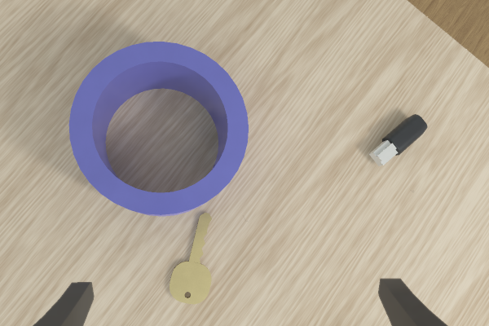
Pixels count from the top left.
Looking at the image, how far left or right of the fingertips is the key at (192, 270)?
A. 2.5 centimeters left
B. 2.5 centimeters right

A

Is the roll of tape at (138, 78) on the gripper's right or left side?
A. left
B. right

A

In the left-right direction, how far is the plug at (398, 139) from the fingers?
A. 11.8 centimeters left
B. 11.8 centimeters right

B

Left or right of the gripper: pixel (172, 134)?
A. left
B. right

A

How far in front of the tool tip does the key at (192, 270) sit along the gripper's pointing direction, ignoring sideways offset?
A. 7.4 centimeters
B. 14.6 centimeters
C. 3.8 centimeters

B

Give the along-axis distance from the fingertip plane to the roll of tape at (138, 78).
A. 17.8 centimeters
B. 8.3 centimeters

A

